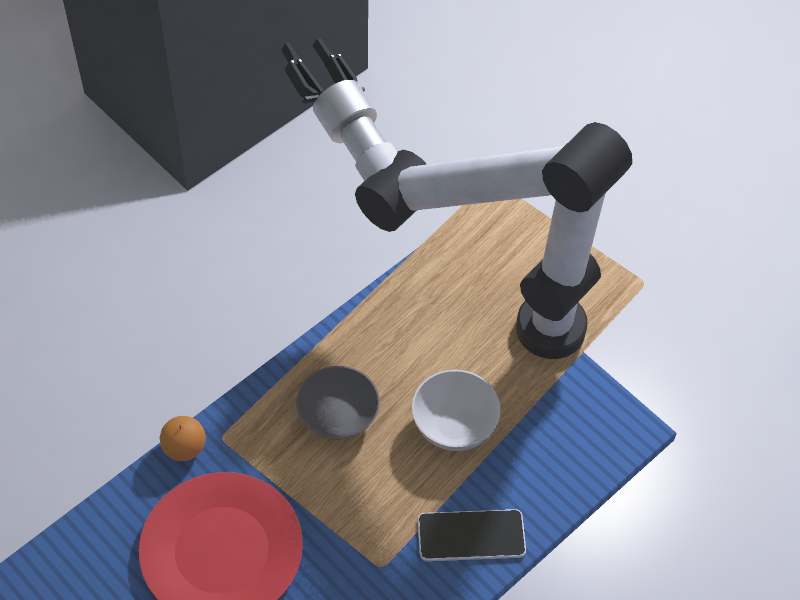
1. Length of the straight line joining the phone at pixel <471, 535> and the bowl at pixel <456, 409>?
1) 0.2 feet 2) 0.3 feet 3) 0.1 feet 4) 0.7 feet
4)
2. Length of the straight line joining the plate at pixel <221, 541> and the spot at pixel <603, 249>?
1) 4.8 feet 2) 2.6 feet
1)
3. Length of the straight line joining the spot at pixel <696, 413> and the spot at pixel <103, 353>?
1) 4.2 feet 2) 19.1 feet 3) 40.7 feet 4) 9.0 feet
1)
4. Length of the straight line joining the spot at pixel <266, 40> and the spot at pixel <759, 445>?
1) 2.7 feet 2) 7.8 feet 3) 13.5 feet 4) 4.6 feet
4)
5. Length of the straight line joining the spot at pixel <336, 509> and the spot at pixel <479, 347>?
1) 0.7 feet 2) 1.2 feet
2)
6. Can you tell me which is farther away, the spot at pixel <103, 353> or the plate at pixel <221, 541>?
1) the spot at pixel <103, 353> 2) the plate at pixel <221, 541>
1)
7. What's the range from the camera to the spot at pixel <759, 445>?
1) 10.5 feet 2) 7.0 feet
1)
